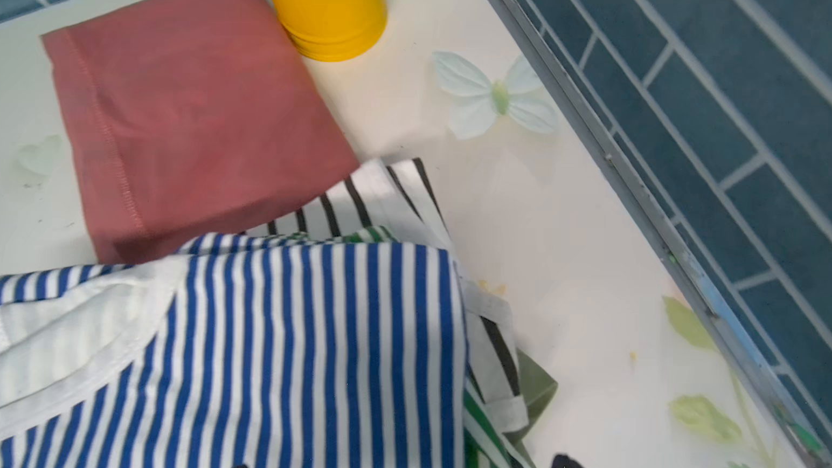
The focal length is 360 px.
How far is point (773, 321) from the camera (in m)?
0.256
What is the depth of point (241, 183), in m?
0.254
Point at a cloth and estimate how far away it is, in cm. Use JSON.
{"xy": [208, 142], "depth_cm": 26.2}
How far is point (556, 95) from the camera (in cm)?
30.8
